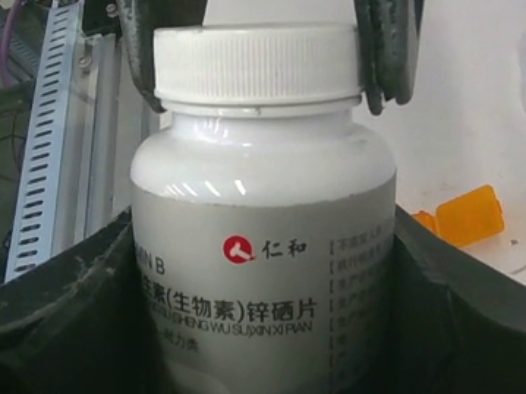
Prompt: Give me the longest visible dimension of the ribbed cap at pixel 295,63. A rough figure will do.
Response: 3 centimeters.

